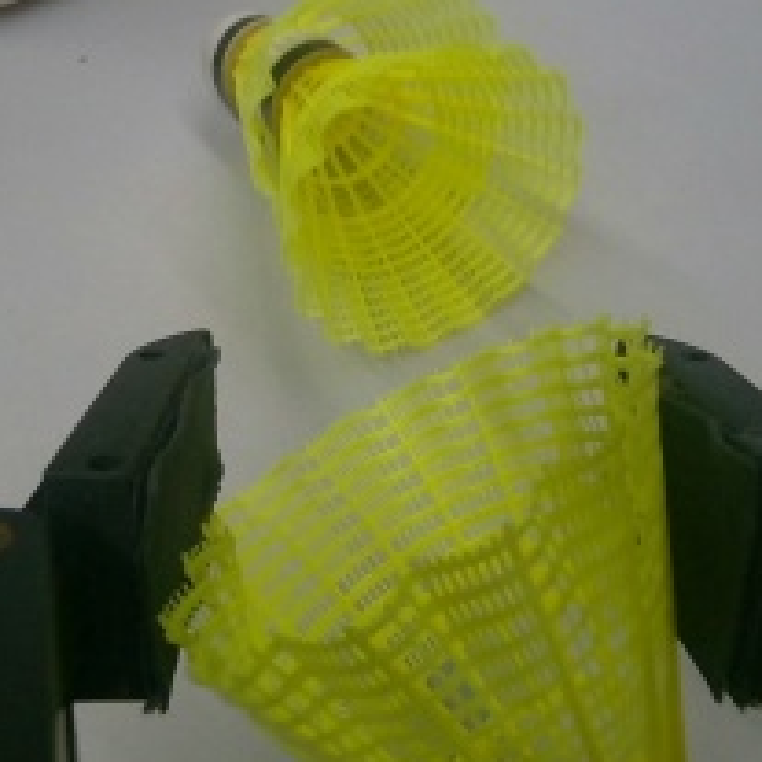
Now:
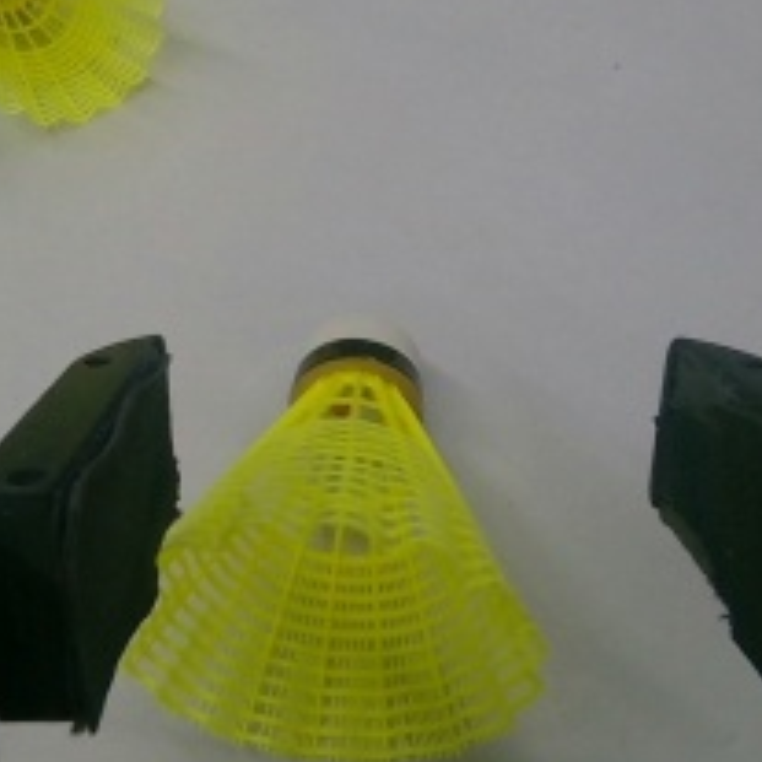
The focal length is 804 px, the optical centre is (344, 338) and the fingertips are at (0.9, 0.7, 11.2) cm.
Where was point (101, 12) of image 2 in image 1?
[464, 175]
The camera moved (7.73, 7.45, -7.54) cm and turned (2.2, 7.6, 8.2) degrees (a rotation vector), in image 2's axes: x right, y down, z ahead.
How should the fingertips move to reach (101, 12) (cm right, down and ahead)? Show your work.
Match in image 1: (464, 175)
Lens distortion: small
With the camera's turn undone = (464, 175) rotated by (-2.2, -7.6, -8.2) degrees = (335, 201)
Parallax in x = 335 - 101 = 234 px
Pixels from centre = 335 - 344 = -9 px
Depth = (focal length × move right - pixels from centre × move ahead) / parallax = (804 × 7.73 - (-9) × (-7.54)) / 234 = (6214.92 - 67.86) / 234 = 6147.06 / 234 = 26.3 cm
Right of the camera = (x - centre x) × depth / focal length = (101 - 344) × 26.3 / 804 = -7.9 cm
Down from the camera = (y - centre y) × depth / focal length = (12 - 338) × 26.3 / 804 = -10.7 cm
From the fingertips = (right, down, depth) - fingertips = (-7.9, -10.7, 26.3) - (0.9, 0.7, 11.2) = (-8.8, -11.4, 15.1) cm
If I closed now, would that point be between the fingertips? no
